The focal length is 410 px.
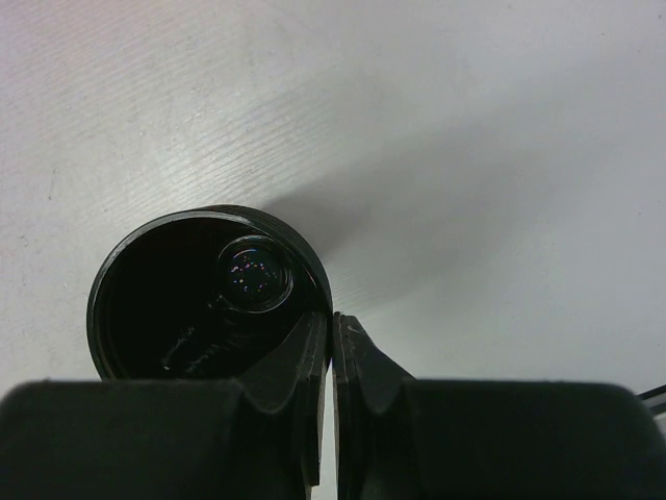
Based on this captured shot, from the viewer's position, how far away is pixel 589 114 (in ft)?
0.808

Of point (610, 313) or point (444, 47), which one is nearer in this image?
point (444, 47)

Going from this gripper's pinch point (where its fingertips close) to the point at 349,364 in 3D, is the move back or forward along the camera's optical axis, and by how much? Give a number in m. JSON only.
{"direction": "back", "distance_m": 0.061}

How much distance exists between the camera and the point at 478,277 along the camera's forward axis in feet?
0.884

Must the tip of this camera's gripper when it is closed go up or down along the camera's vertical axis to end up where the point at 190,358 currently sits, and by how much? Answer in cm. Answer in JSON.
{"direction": "down", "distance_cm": 3.0}

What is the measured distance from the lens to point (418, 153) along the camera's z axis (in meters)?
0.252

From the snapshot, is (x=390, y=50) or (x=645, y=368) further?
(x=645, y=368)

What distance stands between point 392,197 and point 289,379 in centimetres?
19.4

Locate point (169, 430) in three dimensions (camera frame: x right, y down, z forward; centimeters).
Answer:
(-1.2, 1.3, 2.9)

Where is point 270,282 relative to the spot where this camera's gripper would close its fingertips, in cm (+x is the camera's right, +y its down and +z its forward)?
(-3.2, 0.1, 8.6)

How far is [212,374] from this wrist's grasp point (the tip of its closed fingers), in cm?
6.7

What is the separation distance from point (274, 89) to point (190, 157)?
0.067 meters

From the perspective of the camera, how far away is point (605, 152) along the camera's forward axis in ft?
0.824

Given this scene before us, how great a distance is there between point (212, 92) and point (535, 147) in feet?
0.655

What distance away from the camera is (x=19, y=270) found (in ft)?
0.888

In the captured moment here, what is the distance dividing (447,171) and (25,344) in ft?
1.014

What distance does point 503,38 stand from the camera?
0.780ft

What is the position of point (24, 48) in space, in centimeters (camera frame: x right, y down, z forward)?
(-18.2, -11.9, 24.1)

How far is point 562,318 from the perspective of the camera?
0.276 meters

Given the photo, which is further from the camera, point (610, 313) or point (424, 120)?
point (610, 313)

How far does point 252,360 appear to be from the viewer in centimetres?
19.5

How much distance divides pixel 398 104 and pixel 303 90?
5.8 centimetres

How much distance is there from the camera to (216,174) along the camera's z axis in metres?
0.256

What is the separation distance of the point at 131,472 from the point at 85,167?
0.276m

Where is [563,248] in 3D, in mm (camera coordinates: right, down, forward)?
(151, 0, 265)
